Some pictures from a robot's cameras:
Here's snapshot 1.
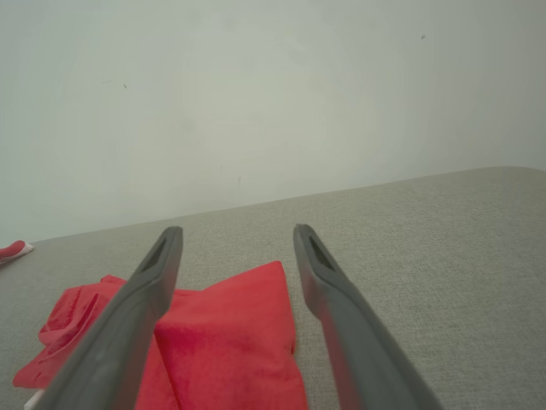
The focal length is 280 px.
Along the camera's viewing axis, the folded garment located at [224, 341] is 7 in out.
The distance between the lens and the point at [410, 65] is 21 in.
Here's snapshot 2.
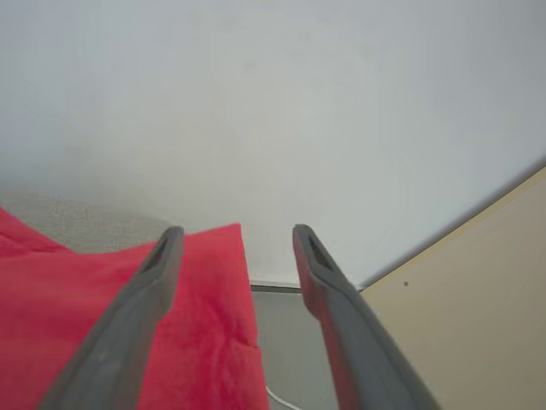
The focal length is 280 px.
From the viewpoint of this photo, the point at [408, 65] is 15 in away.
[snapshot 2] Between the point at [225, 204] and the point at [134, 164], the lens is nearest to the point at [134, 164].
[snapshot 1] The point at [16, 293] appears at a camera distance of 13 in.
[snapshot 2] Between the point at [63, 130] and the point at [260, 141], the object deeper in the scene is the point at [260, 141].
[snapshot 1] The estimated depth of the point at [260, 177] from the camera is 25 in.
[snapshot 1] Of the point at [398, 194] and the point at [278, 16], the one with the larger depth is the point at [278, 16].
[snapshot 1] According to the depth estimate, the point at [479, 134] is 23 in from the camera.
